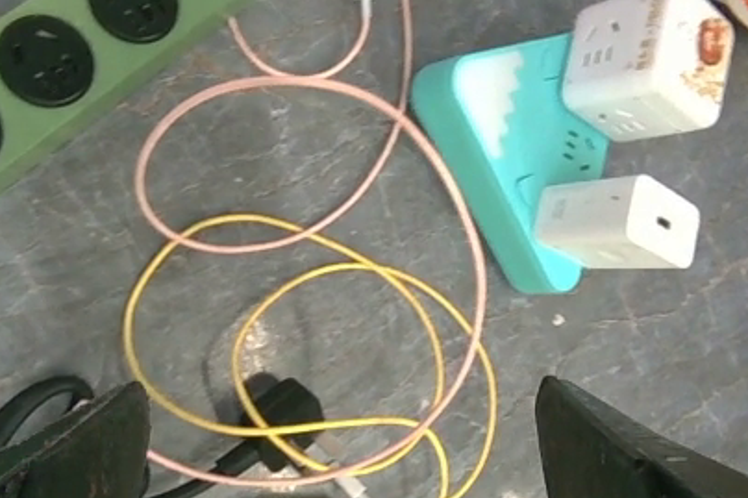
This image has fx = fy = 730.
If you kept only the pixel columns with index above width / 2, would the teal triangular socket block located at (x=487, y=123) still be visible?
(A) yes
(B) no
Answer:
A
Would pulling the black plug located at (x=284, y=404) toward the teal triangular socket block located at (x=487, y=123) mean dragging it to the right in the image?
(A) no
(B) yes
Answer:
B
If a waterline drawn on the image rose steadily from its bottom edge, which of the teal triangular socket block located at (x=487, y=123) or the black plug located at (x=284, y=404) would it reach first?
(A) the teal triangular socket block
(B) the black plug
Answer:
B
